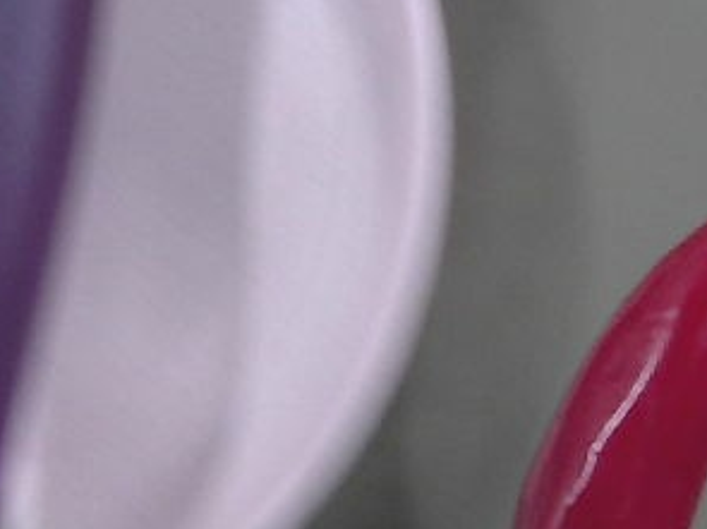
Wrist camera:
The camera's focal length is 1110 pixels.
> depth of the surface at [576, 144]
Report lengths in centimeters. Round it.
24 centimeters
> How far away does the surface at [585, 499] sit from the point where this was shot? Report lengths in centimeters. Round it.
14 centimeters
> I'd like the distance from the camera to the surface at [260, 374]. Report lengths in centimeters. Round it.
25 centimeters
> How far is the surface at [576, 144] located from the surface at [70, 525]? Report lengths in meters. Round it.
0.14 meters
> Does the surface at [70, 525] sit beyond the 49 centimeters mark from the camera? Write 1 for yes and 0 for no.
0
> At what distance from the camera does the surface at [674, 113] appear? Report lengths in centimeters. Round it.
24 centimeters
